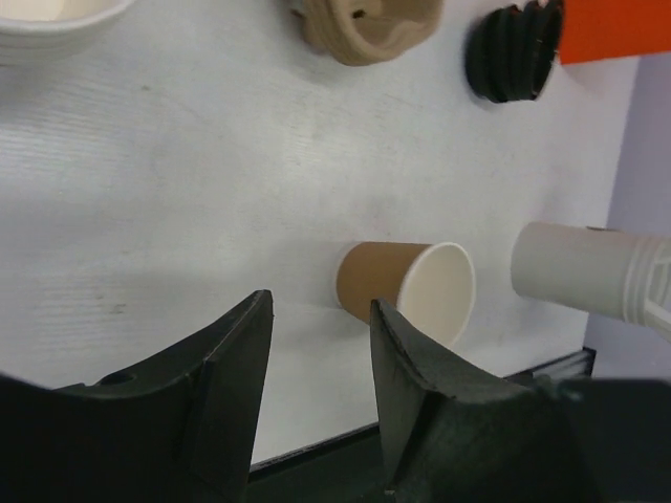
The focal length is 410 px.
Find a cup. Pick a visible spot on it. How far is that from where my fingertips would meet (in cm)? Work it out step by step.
Where the fingertips would meet: pixel (319, 303), depth ≈ 14.9 cm
Cup: pixel (425, 280), depth ≈ 35.3 cm
Ahead = object depth - fingertip depth = 35.3 - 14.9 = 20.4 cm
Right of the fingertips ≈ 8.4 cm
Down from the fingertips ≈ 0.3 cm
Straight-line distance = sqrt(ahead^2 + right^2 + down^2) = sqrt(20.4^2 + 8.4^2 + 0.3^2) = 22.1 cm
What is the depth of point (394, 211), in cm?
38.6
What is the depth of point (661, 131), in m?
0.741
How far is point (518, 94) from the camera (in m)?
0.400
